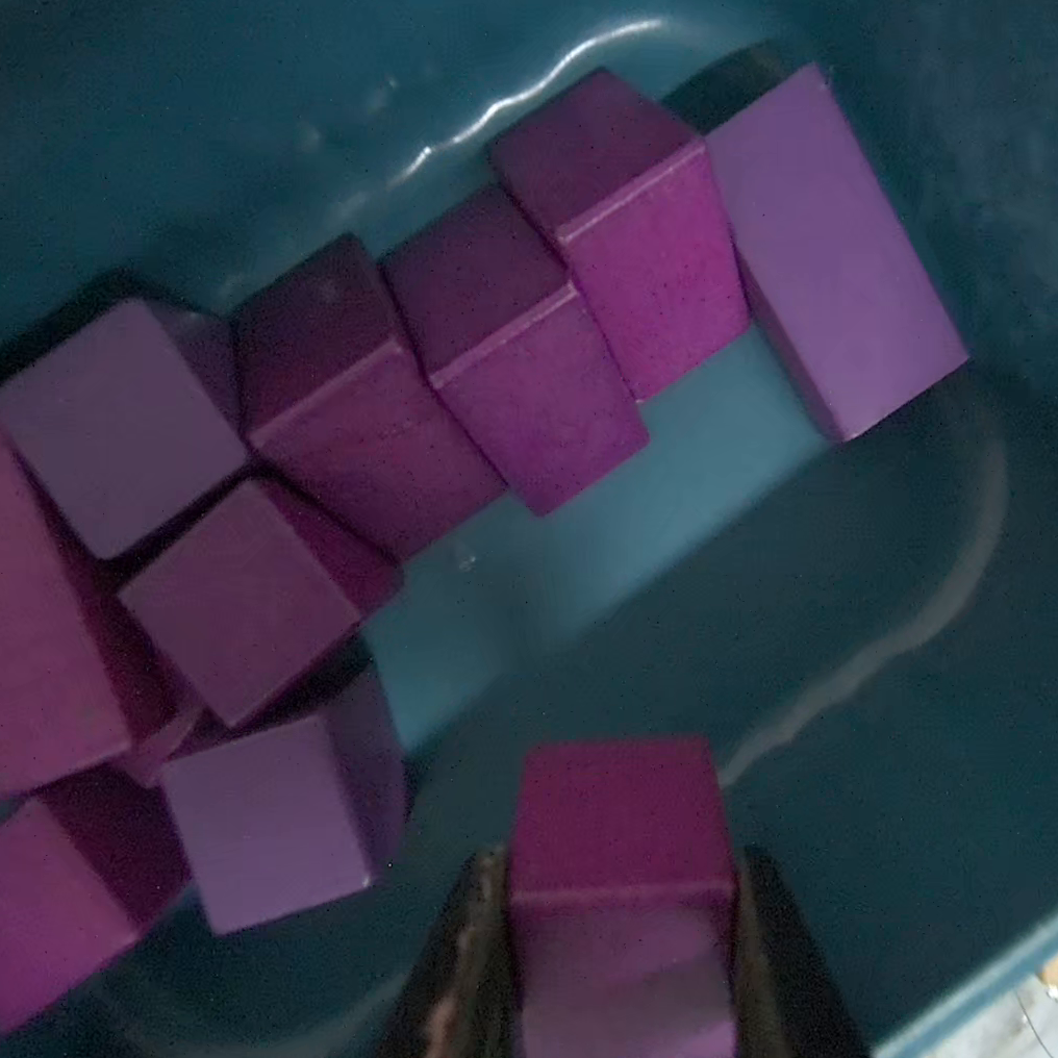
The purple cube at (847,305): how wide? I'd estimate 2.9 centimeters.
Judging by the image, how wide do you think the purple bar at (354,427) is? roughly 2.8 centimeters
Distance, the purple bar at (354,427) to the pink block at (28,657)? Close to 6.1 centimeters.
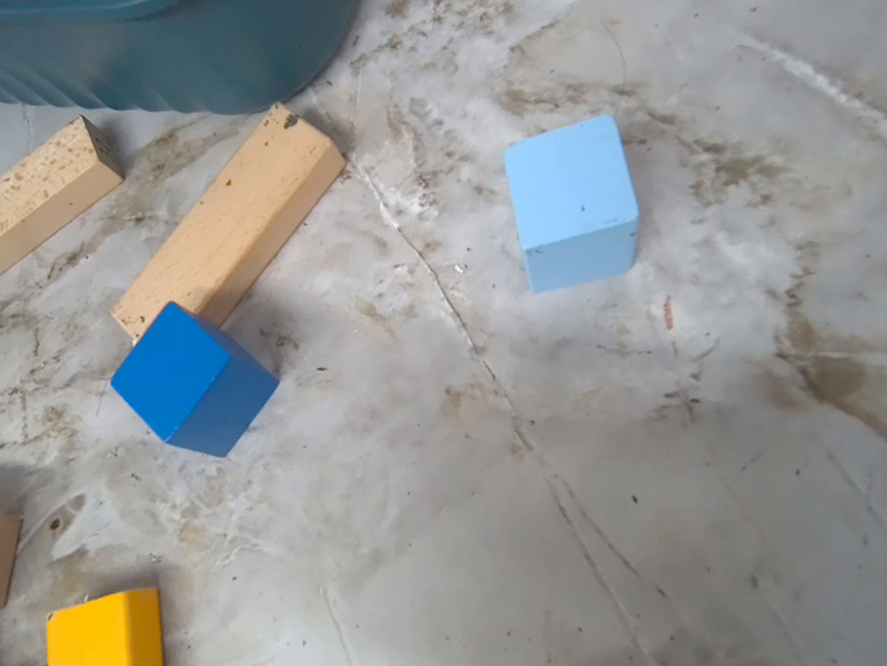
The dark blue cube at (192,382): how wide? I'd estimate 4.0 centimeters.
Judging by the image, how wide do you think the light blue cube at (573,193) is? roughly 2.9 centimeters
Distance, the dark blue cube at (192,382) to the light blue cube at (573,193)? Close to 11.3 centimeters.
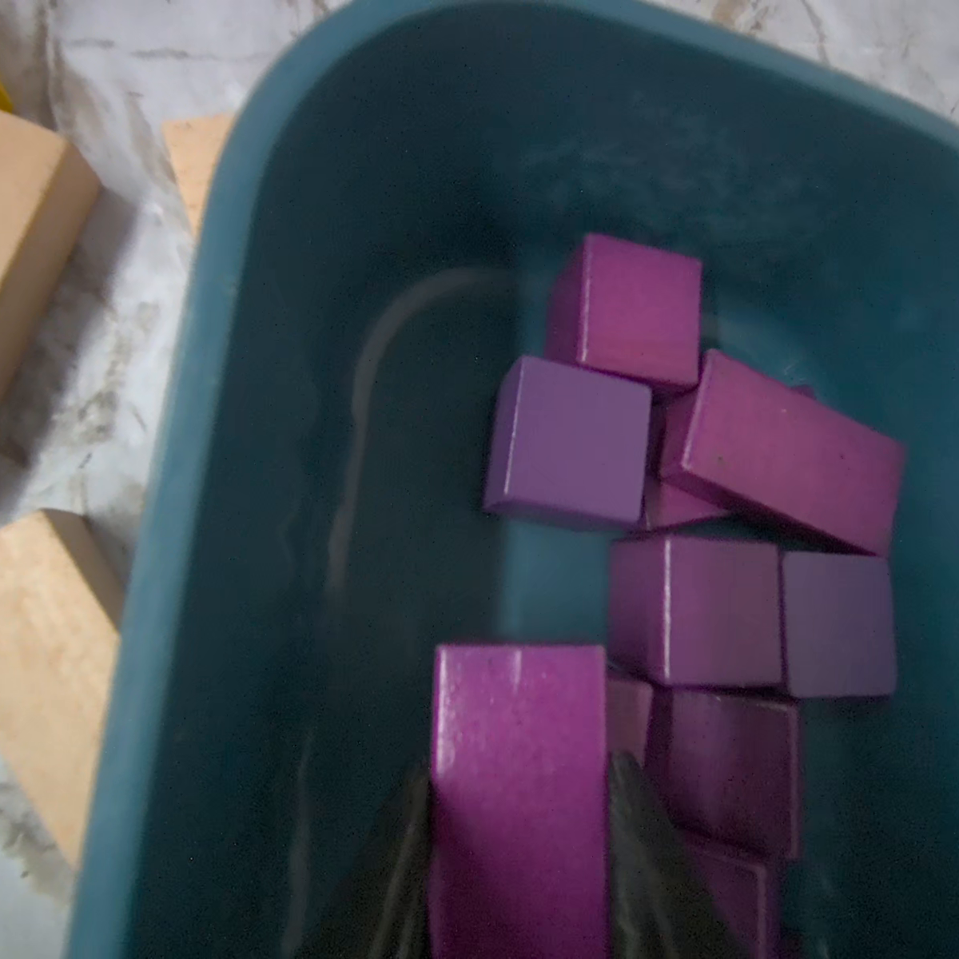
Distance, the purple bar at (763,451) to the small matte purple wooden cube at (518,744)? Close to 8.2 centimeters.
